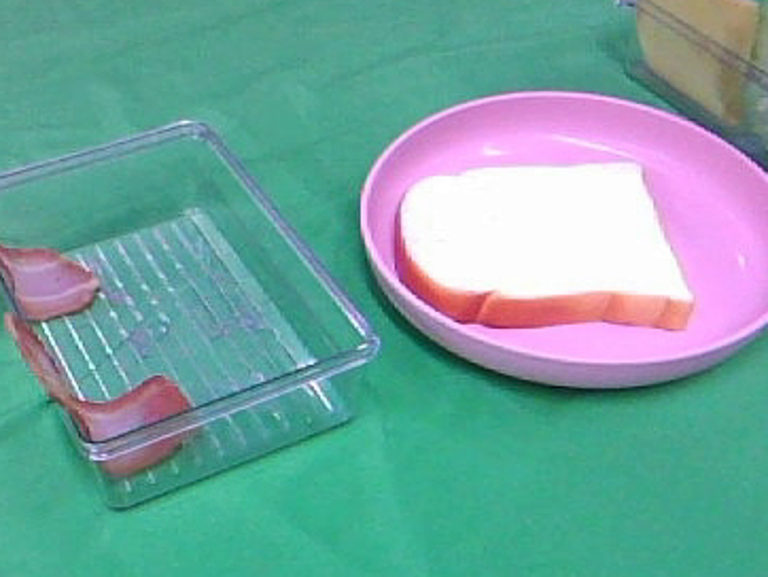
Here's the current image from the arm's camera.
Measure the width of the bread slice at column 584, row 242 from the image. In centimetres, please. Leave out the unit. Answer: 12.8
